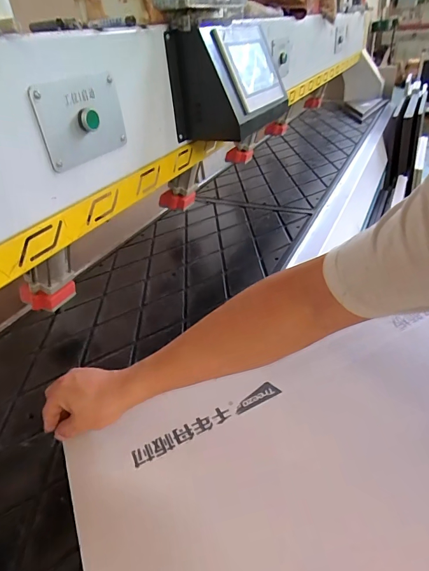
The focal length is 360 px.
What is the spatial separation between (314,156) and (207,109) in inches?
37.63

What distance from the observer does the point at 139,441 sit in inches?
18.68

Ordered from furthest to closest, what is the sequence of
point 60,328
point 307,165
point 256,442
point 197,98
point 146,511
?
point 307,165
point 60,328
point 197,98
point 256,442
point 146,511

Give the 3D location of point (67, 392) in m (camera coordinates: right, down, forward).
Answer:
(-0.178, 0.130, 0.440)

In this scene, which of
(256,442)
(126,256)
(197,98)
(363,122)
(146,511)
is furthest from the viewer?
(363,122)

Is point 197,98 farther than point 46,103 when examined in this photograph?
Yes

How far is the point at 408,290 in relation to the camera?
0.308 meters

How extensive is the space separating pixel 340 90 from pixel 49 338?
7.600 ft

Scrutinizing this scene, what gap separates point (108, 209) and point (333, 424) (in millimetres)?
456

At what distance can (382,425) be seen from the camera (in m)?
0.492

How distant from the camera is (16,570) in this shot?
0.390m

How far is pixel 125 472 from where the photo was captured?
445 mm

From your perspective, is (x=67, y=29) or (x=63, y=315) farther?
(x=63, y=315)

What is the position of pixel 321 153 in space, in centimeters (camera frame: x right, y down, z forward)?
(44.9, -55.7, 153.0)

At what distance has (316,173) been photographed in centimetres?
133.8

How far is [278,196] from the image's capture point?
1.194m

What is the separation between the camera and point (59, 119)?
1.495ft

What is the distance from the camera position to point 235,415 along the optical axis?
0.495 m

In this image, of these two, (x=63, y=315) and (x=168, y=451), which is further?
(x=63, y=315)

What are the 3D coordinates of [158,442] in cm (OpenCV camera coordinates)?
(-7.4, 20.5, 47.5)

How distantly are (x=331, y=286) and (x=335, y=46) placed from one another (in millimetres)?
1742

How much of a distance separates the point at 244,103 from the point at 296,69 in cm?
73.3

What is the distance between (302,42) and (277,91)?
63.1 cm
